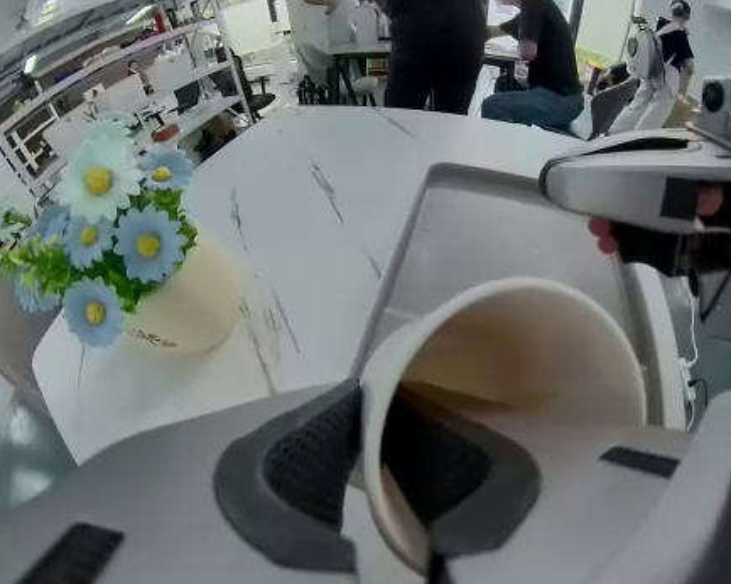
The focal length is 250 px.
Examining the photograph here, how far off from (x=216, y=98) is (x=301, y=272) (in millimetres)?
3149

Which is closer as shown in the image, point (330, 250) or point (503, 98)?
point (330, 250)

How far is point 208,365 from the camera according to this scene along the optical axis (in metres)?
0.194

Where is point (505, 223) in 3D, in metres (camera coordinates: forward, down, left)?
(0.231, -0.066, -0.142)

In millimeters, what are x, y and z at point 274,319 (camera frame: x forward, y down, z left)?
(212, 25, 78)

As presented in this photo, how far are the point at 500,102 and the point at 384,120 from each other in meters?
1.043

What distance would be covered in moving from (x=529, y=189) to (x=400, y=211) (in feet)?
0.506

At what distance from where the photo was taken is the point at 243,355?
197 mm

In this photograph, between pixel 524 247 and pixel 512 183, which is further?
pixel 512 183

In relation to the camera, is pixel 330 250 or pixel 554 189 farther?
pixel 330 250

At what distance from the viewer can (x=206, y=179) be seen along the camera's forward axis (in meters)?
0.350

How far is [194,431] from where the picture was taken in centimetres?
16.7

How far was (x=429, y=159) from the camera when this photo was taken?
1.064ft

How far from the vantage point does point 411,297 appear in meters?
0.199

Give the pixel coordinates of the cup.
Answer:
(534, 380)

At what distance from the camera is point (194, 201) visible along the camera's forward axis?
319mm

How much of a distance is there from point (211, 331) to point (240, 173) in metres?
0.281

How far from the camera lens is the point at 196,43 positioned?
1.365 m
